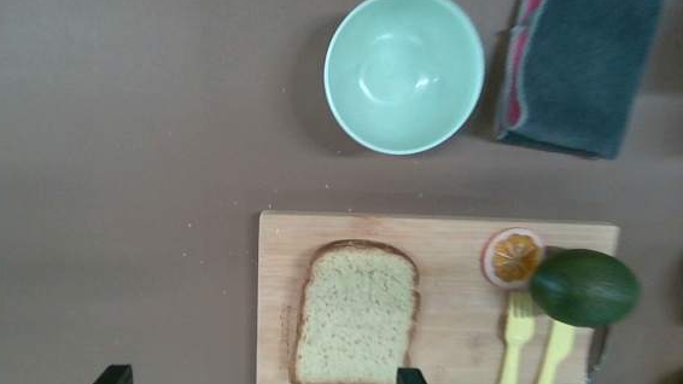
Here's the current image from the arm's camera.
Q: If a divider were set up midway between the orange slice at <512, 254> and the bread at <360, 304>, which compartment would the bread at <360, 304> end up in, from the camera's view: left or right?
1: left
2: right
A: 1: left
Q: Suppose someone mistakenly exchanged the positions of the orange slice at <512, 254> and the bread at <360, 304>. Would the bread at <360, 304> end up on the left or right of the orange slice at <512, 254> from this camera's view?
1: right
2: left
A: 1: right
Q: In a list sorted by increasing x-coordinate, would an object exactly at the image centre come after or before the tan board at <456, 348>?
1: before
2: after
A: 1: before
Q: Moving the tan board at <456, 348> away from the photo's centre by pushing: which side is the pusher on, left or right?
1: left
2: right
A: 1: left
